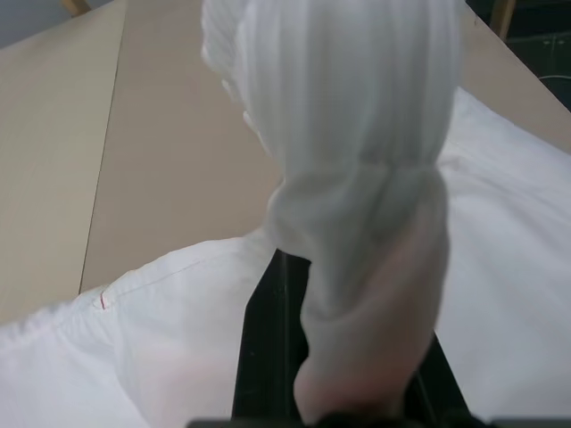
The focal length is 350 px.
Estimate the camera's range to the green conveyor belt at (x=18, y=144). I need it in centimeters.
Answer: I can't tell, because I don't see any green conveyor belt.
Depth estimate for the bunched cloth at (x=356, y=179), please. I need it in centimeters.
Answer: 7.7 cm
